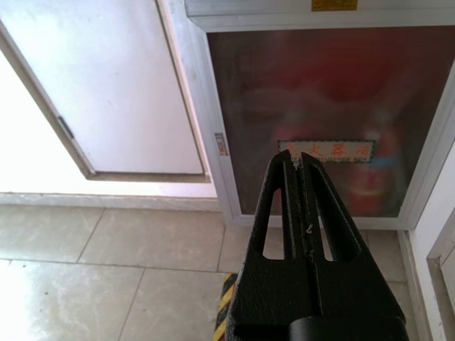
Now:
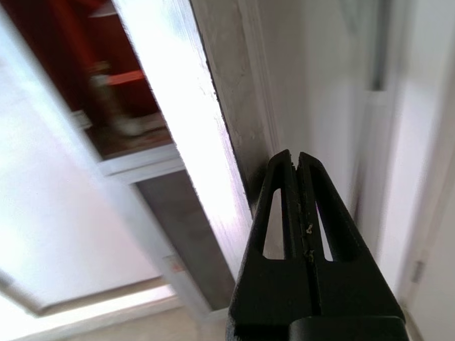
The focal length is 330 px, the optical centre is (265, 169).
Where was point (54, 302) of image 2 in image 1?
[105, 169]
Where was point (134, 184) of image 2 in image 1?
[207, 35]
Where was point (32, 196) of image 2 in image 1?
[110, 47]
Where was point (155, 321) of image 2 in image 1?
[186, 217]
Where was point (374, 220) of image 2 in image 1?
[436, 158]
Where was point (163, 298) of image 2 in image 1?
[199, 197]
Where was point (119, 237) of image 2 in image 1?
[175, 117]
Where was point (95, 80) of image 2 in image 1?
out of view
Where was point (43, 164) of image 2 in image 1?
[128, 14]
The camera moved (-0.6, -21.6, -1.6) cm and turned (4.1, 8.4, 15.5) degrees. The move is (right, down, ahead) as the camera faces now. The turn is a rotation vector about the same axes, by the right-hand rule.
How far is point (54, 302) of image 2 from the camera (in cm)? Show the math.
In image 1: (105, 169)
Lens distortion: small
With the camera's turn undone = (105, 169) rotated by (-4.1, -8.4, -15.5) degrees = (49, 247)
Shift in y = 247 − 302 = -55 px
Pixels from centre = 247 − 169 = 78 px
Depth = (focal length × move down − pixels from centre × move ahead) / shift = (330 × (-21.6) − 78 × (-1.6)) / (-55) = (-7128 − (-124.8)) / (-55) = -7003.2 / (-55) = 127.3 cm
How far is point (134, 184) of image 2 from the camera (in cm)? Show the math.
In image 1: (207, 35)
Lens distortion: small
With the camera's turn undone = (207, 35) rotated by (-4.1, -8.4, -15.5) degrees = (126, 83)
Shift in y = 83 − 184 = -101 px
Pixels from centre = 83 − 169 = -86 px
Depth = (focal length × move down − pixels from centre × move ahead) / shift = (330 × (-21.6) − (-86) × (-1.6)) / (-101) = (-7128 − 137.6) / (-101) = -7265.6 / (-101) = 71.9 cm
